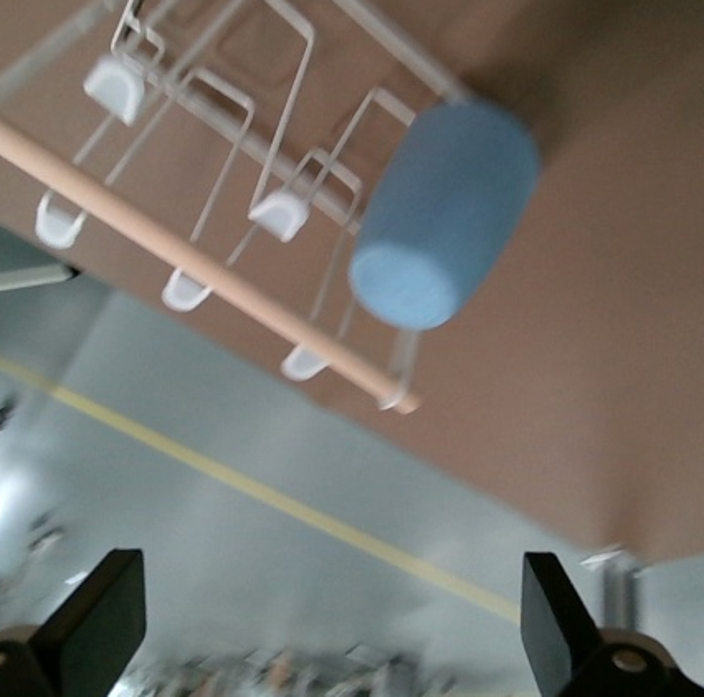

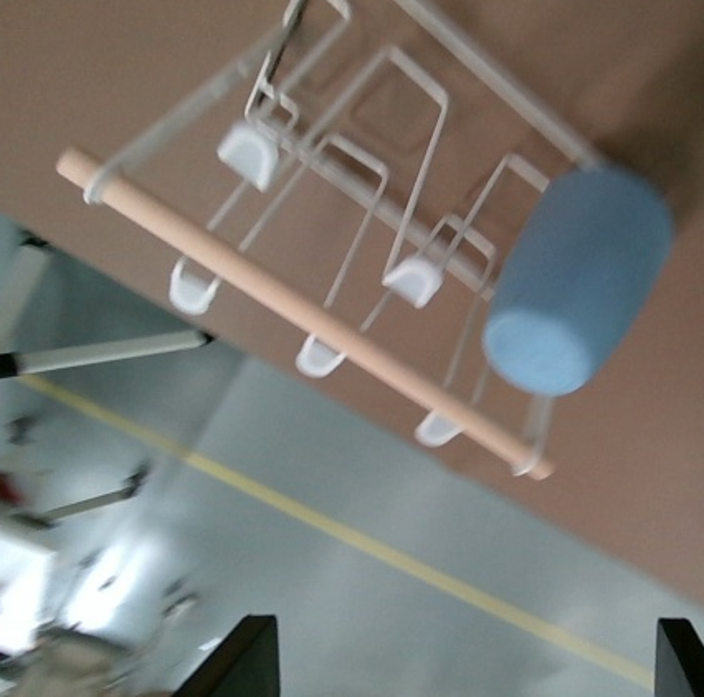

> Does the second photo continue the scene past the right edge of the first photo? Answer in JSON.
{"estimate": "no"}
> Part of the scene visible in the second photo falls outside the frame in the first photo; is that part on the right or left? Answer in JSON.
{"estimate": "left"}
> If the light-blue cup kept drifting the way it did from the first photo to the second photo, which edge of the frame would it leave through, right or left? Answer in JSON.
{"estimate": "right"}
